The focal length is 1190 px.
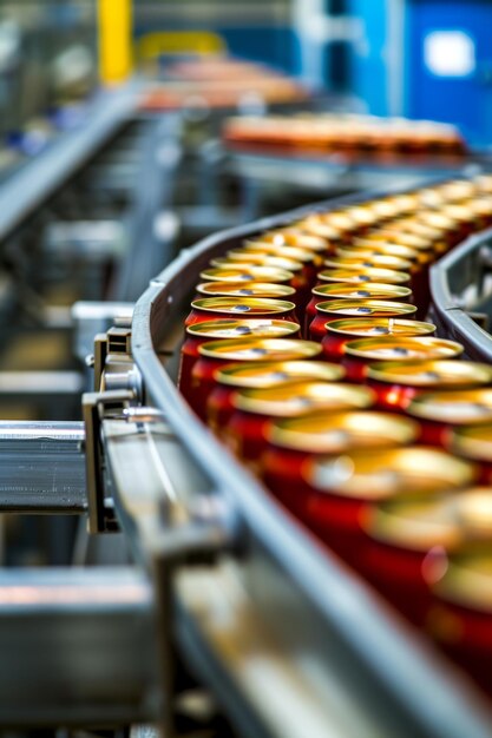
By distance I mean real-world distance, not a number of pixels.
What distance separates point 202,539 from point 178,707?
0.55ft

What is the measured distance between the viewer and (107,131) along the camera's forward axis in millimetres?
8664

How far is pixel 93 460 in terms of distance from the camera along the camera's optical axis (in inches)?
60.9

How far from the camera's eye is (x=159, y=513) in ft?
3.62

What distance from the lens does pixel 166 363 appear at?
1.96 metres

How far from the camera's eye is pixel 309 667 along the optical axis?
0.93 m

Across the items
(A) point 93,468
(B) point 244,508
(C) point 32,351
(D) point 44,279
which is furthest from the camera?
(D) point 44,279

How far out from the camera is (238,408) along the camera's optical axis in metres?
1.22

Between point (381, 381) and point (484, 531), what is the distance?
0.42 meters

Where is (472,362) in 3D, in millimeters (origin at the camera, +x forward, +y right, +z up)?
(1514, 289, 8)

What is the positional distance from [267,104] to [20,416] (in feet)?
16.0

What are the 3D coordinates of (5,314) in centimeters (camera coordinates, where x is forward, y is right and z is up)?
(549, -111, 25)

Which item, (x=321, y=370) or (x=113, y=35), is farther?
(x=113, y=35)

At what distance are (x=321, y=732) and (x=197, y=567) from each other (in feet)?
0.86

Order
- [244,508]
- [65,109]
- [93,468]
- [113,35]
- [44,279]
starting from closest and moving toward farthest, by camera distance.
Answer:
1. [244,508]
2. [93,468]
3. [44,279]
4. [65,109]
5. [113,35]

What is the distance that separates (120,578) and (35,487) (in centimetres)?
59

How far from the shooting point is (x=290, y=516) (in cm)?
110

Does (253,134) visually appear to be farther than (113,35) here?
No

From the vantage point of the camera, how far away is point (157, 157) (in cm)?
655

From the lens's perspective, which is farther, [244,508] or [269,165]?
[269,165]

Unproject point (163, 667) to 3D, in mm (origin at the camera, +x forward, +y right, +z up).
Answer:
(1080, -75, -272)

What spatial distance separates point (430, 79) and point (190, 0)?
653 inches

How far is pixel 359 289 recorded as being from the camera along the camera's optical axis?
192 cm
